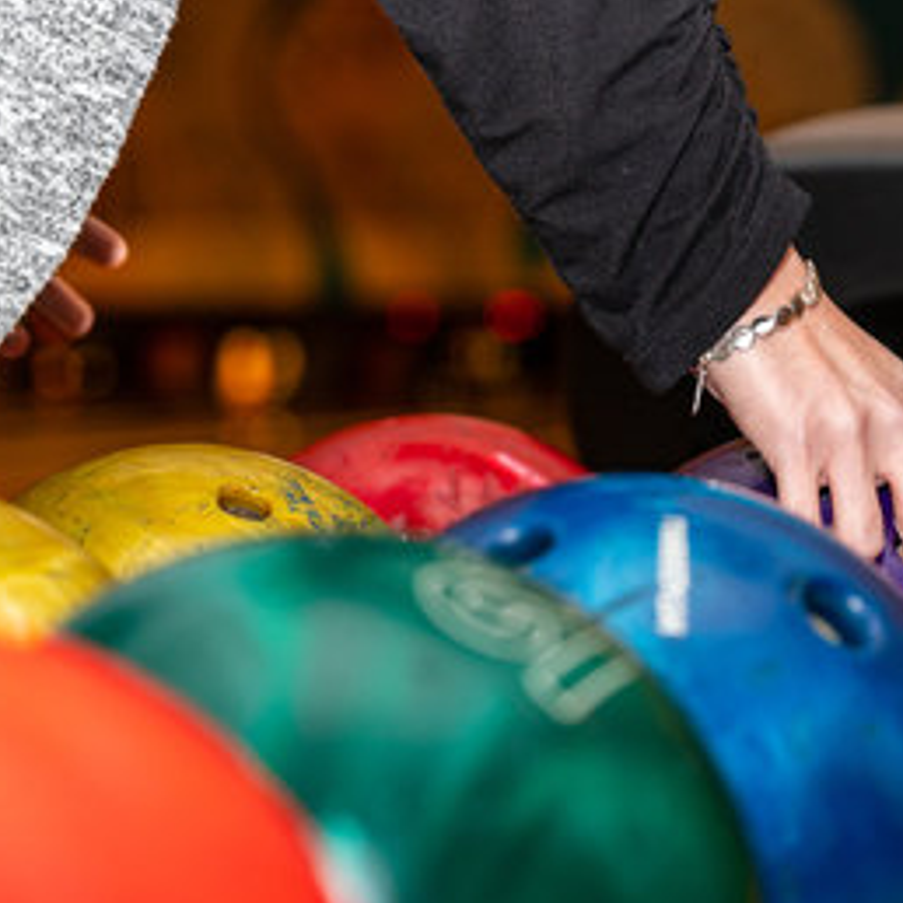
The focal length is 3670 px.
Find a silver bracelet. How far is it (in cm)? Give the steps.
Pixel: (754, 330)
Endpoints: (694, 379), (817, 281)
Apparent size = √((817 - 694)² + (379 - 281)²) = 157 px
True size ≈ 7.1 cm
Depth = focal length · true size / apparent size = 3670 · 7.1 / 157 = 166.0 cm
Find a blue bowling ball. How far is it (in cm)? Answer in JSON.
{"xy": [796, 743], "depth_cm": 136.1}
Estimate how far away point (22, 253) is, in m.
1.681
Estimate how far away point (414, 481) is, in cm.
182.0
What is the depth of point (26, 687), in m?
1.077
